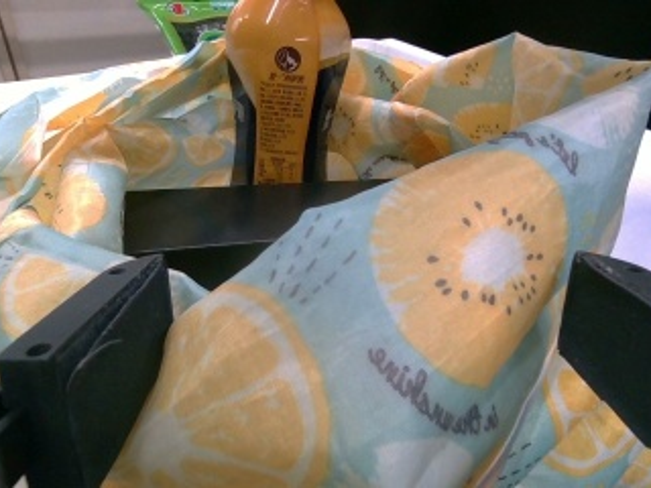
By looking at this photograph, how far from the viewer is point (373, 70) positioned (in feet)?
0.83

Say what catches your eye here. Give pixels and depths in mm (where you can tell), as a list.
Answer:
- flat black box (228, 216)
- printed cloth (422, 306): 74 mm
- orange drink bottle (287, 84): 190 mm

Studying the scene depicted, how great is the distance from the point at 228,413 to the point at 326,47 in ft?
0.53

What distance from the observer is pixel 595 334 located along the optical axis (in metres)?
0.08

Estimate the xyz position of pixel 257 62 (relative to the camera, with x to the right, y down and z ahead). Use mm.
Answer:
(-29, -77, 185)

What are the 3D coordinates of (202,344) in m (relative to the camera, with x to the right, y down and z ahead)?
(-0.022, 0.018, 0.077)

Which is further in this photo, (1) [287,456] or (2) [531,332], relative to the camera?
(2) [531,332]

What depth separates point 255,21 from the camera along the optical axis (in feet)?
0.59

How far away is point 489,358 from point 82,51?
157.0 centimetres

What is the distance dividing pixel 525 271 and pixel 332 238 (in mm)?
37

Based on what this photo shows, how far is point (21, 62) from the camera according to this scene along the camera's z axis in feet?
4.04

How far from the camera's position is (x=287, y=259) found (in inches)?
3.15

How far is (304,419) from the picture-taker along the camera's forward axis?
6.9 centimetres

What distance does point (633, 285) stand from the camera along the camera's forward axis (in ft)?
0.24

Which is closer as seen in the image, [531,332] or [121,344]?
[121,344]

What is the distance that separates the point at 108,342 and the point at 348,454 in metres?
0.04

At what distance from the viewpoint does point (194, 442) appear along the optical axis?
0.234 ft
